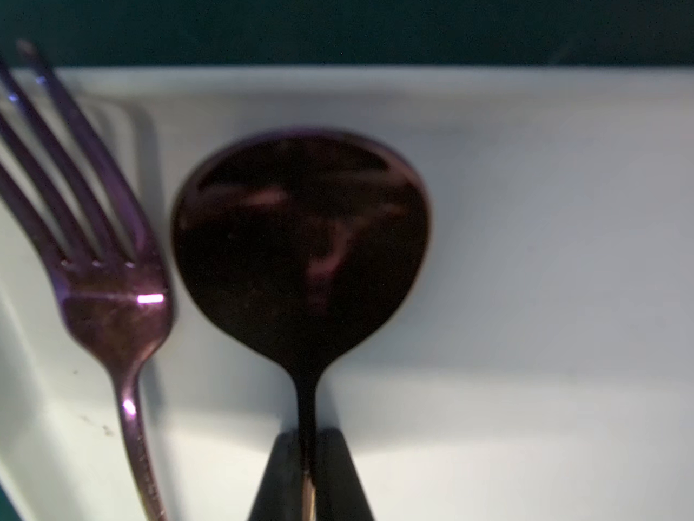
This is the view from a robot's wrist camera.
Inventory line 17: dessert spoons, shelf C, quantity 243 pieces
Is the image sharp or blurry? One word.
Blurry

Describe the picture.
A dark, shiny spoon and a purplish fork are seen close up over a white tray, with dark gripper jaws at the spoon's handle.

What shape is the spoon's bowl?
It is a wide, rounded shape that tapers toward the handle.

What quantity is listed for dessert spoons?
243 pieces

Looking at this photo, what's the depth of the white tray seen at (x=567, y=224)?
about 7.4 cm

